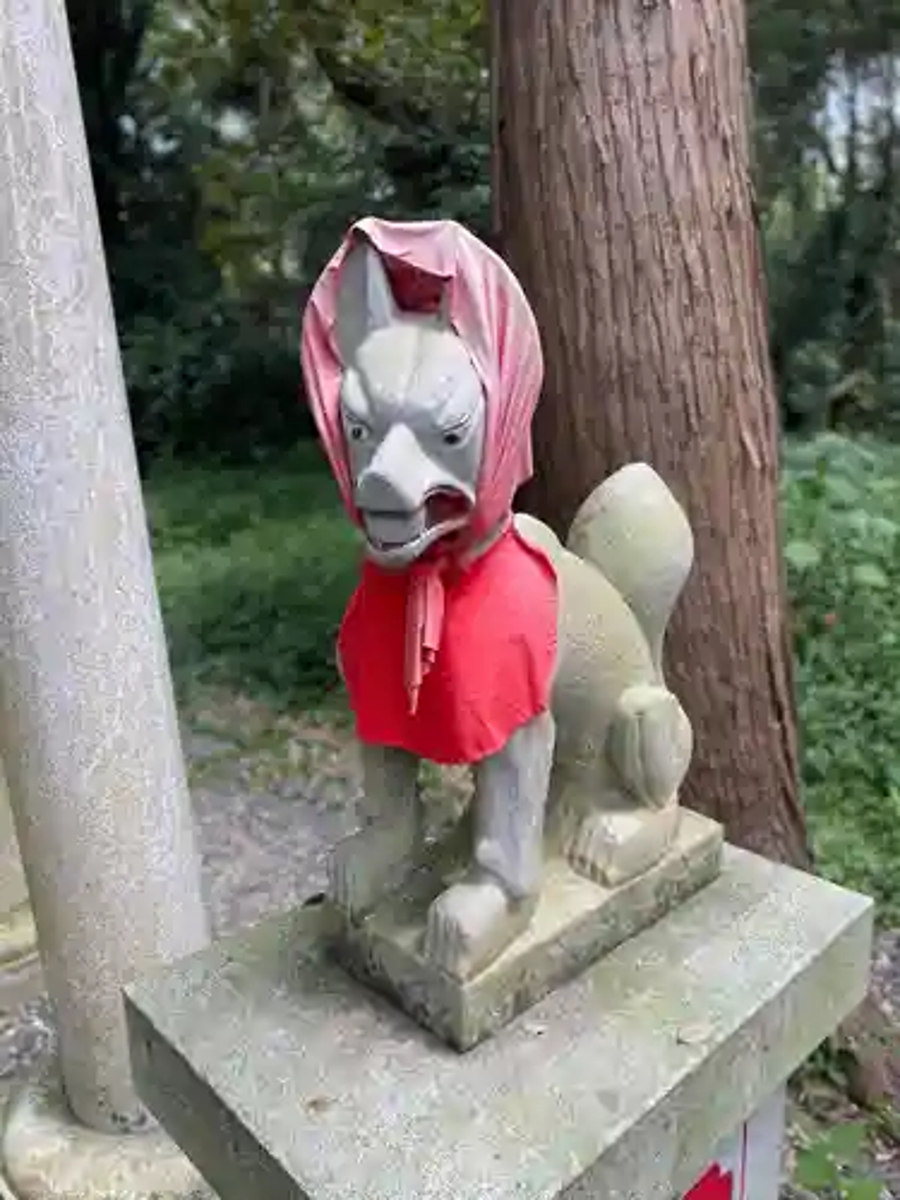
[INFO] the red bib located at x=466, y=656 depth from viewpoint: 1.27 metres
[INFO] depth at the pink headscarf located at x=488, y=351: 1.20 metres
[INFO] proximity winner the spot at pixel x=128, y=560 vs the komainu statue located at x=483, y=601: the komainu statue located at x=483, y=601
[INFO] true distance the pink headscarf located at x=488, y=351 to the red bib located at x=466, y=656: 0.22 metres
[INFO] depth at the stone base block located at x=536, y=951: 1.36 metres
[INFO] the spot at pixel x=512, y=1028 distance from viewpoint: 1.36 metres
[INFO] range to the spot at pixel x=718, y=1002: 1.38 metres
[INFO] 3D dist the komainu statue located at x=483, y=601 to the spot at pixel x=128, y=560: 0.59 metres
